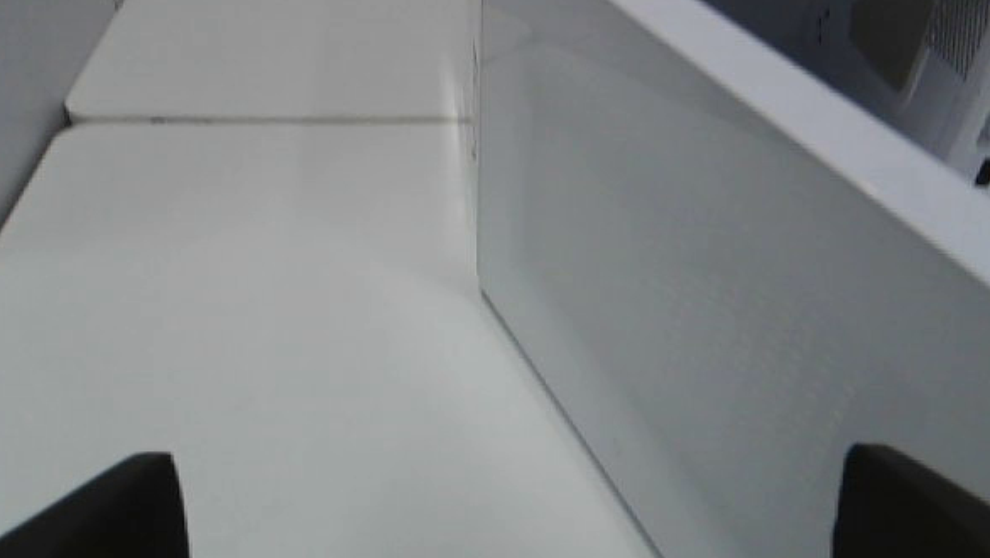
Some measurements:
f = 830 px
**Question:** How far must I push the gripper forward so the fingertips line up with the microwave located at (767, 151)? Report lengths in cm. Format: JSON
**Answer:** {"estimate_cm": 16.5}

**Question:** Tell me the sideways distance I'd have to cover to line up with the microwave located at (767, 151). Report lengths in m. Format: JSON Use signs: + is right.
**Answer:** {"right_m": 0.084}

